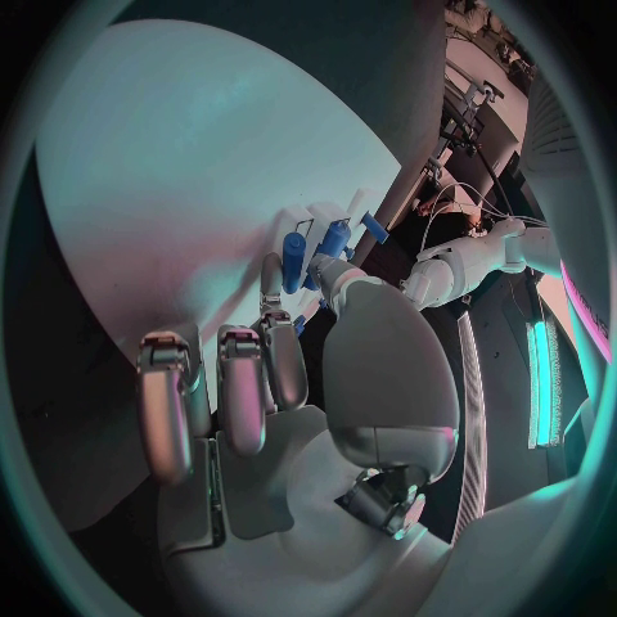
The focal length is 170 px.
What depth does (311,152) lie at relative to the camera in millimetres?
87

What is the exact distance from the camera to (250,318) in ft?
0.546

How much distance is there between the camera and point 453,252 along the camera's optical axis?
1.003 feet

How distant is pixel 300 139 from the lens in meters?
0.075

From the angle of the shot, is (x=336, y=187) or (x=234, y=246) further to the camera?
(x=336, y=187)

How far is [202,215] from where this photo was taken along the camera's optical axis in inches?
2.48

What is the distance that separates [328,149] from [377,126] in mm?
73

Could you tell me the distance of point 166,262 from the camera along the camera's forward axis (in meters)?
0.061

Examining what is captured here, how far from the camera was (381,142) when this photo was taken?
0.450 feet

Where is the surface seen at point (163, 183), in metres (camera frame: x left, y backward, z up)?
(0.047, -0.042, 0.034)

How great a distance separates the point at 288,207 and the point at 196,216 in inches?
2.41

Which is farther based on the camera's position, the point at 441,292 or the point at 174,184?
the point at 441,292

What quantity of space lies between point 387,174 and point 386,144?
0.218 feet

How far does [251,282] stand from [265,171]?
2.72 inches

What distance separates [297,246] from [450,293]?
1.268 feet

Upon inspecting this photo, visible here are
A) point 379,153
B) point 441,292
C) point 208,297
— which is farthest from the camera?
point 441,292

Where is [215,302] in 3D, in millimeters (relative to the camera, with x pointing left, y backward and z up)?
(59, -107, 3)

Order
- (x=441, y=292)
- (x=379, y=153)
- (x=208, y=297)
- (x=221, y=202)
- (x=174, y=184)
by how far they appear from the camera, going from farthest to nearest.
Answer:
(x=441, y=292), (x=379, y=153), (x=208, y=297), (x=221, y=202), (x=174, y=184)

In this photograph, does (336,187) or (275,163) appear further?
(336,187)

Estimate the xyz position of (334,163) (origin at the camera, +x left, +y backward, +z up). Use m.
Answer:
(-0.023, -0.111, 0.086)

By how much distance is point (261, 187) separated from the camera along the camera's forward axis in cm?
7.9

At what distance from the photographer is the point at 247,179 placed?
70 mm

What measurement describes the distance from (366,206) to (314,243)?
13.2cm
